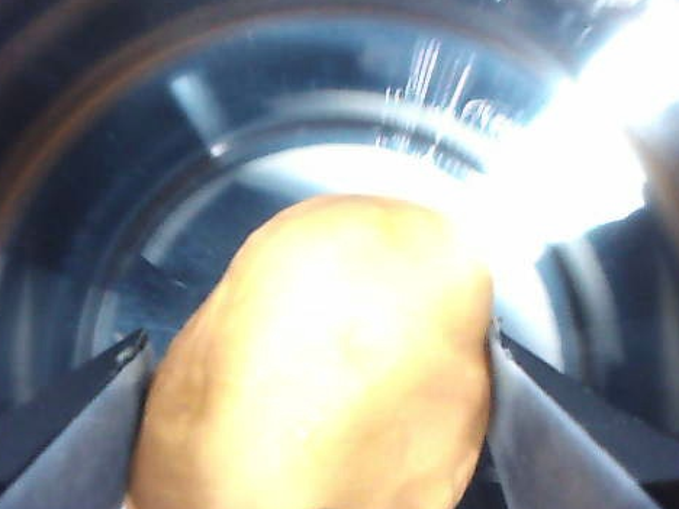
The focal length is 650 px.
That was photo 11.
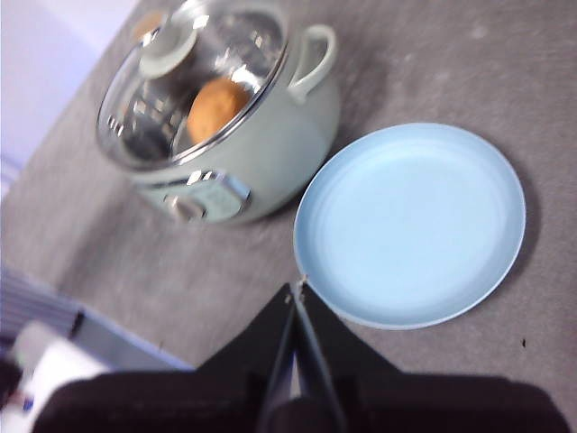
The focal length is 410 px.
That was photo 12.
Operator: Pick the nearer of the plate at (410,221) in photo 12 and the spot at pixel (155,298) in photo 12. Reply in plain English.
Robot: The nearer one is the plate at (410,221) in photo 12.
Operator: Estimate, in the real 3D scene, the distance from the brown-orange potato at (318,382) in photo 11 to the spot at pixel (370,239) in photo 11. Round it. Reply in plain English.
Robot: Looks like 0.03 meters.
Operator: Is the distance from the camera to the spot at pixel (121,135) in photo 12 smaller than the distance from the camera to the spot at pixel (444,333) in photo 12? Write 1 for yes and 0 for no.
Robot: 0
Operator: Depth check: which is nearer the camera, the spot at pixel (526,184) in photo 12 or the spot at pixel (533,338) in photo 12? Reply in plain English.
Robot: The spot at pixel (533,338) in photo 12 is the nearer one.
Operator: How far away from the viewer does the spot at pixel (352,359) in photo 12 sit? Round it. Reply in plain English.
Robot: Roughly 0.08 meters from the viewpoint.
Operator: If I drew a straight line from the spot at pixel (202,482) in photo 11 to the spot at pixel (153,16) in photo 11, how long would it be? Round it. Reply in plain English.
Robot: I'd say 0.10 meters.
